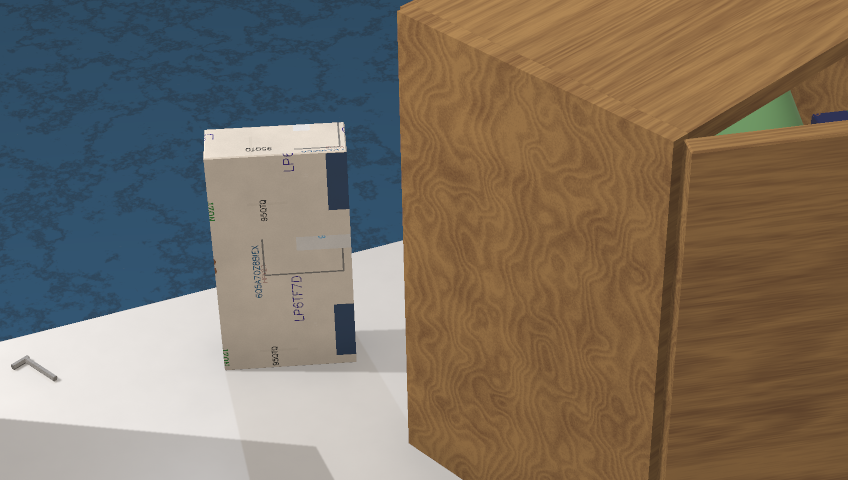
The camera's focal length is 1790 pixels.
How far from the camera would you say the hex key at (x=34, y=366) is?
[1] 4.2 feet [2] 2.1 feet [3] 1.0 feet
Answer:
1
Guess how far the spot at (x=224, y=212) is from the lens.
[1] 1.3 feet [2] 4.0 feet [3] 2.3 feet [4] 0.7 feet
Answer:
2
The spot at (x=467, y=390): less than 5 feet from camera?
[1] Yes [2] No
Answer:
1
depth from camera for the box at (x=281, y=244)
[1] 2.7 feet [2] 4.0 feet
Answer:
2
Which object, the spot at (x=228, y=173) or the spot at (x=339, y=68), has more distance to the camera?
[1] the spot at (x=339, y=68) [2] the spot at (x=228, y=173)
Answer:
1
